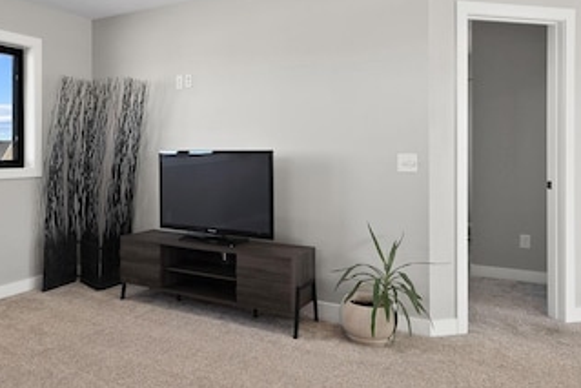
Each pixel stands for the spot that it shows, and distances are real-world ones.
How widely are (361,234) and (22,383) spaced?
7.32ft

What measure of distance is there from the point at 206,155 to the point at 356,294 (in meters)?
1.40

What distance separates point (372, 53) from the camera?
3.49 m

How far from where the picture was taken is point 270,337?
331 cm

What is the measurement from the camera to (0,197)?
3.82 metres

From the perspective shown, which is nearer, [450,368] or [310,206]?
[450,368]

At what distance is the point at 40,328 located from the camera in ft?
10.6

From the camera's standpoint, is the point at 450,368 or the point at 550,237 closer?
the point at 450,368

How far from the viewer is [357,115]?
11.7 feet

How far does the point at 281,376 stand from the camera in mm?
2781

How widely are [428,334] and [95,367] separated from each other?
6.68ft

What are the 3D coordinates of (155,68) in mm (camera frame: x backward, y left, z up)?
(-4276, 1181, 1098)

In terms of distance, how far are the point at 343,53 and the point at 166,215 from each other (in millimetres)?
1791

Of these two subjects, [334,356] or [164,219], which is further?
[164,219]

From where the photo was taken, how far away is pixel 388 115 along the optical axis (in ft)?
11.5

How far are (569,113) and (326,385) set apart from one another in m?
2.40

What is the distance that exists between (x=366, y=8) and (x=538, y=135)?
2.31 metres

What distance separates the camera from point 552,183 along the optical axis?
148 inches

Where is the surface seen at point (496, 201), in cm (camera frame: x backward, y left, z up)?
(-503, -184, -4)

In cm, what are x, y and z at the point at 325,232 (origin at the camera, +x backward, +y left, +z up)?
(-374, -22, -26)

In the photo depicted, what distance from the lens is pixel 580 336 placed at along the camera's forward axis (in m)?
3.56
